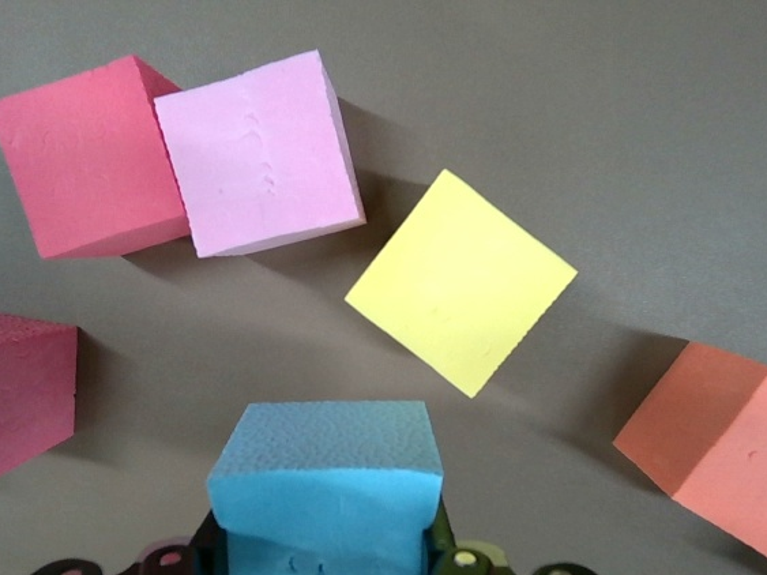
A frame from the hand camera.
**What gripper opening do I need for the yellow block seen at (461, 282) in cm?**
6.0

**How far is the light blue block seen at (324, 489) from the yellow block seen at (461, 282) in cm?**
9.8

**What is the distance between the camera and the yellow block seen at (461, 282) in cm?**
19.3

